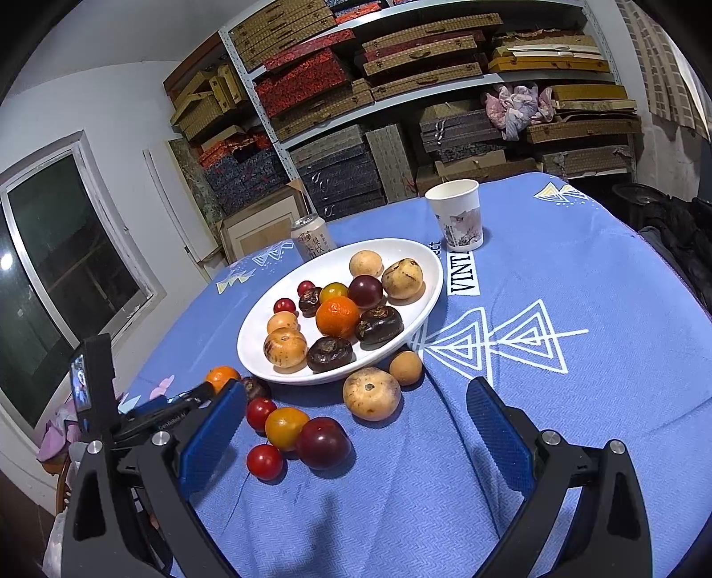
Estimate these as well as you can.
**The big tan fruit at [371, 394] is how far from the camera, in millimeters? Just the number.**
194

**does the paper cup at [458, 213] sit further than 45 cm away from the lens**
nope

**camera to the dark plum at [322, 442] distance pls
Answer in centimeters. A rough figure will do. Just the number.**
17

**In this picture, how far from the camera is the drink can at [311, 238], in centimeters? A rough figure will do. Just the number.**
43

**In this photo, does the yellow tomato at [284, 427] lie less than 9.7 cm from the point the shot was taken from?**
nope

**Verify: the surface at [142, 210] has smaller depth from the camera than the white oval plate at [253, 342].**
nope

